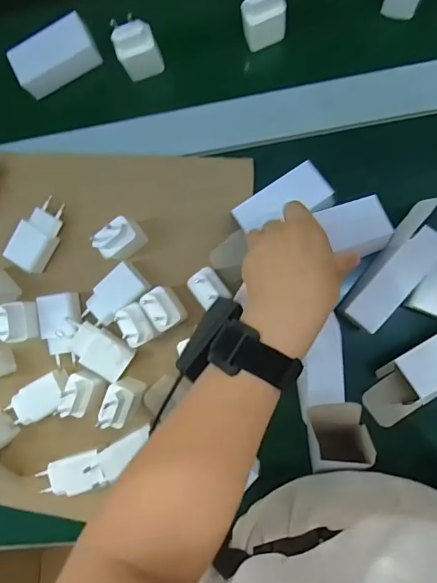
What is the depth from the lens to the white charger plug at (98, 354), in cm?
44.0
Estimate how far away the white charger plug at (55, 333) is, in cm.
44.1
